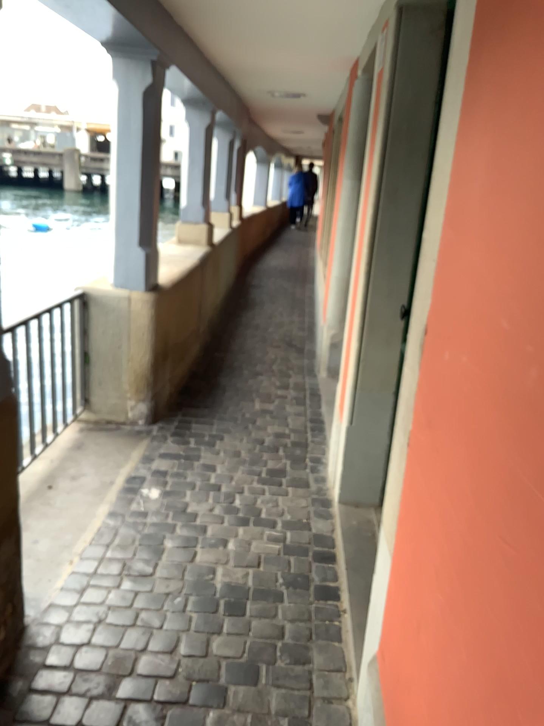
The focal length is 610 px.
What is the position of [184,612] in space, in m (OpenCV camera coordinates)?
(-0.28, 0.82, 1.95)

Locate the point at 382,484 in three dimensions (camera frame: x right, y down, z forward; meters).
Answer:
(0.45, 0.53, 2.47)

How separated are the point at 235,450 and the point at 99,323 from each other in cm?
98

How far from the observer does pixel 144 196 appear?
3.07 metres

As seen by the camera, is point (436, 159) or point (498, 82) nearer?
point (498, 82)

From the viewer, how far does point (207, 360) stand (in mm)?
4602

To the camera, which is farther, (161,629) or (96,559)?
(96,559)

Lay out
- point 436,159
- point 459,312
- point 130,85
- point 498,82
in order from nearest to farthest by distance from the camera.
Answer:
1. point 498,82
2. point 459,312
3. point 436,159
4. point 130,85

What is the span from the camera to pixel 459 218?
101 centimetres

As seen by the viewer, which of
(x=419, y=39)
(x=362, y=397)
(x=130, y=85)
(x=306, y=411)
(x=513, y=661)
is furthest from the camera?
(x=306, y=411)

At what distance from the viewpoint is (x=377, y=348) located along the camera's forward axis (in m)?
2.37

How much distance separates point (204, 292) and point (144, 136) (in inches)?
72.9

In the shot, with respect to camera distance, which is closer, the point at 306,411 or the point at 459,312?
the point at 459,312

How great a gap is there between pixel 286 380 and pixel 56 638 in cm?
258

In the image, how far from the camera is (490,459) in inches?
29.3

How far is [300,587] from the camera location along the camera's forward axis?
6.91 feet

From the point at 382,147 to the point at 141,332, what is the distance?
1588 millimetres

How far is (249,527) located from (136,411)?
1.19 meters

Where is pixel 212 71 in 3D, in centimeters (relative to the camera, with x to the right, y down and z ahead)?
(-42, -204, 439)

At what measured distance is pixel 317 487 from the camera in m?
2.81

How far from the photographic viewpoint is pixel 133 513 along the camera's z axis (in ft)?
8.23

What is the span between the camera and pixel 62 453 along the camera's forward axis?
2988mm

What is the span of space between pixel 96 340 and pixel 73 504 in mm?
993
